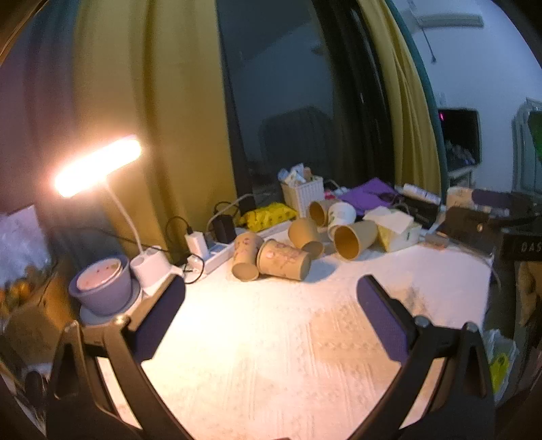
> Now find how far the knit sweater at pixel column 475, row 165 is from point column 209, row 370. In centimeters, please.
not in frame
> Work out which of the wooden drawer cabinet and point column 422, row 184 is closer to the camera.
not in this picture
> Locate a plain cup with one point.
column 306, row 236
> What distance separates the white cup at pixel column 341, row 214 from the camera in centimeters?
45.5 centimeters
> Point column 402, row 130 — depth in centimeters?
85.1 centimeters
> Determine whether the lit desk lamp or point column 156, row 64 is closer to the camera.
the lit desk lamp
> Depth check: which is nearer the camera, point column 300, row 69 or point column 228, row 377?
point column 228, row 377
